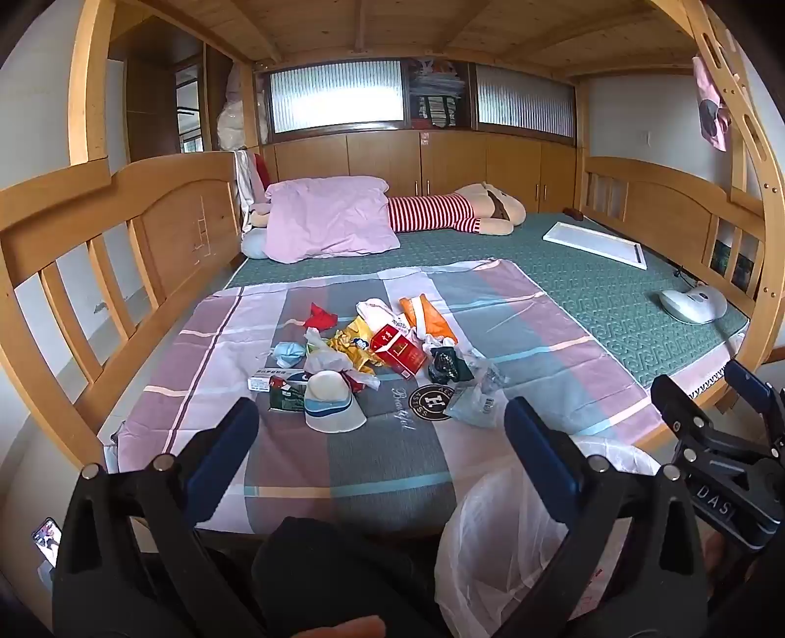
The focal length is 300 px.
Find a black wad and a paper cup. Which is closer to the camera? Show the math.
Black wad: pixel (443, 366), depth ≈ 47.6 cm
Paper cup: pixel (331, 403), depth ≈ 39.2 cm
Depths: 39.2 < 47.6
Answer: paper cup
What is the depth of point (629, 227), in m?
1.178
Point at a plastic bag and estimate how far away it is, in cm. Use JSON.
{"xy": [506, 535], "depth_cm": 28.4}
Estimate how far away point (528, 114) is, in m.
1.363
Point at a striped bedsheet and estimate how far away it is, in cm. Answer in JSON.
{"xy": [344, 462], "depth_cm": 37.6}
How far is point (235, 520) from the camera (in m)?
0.295
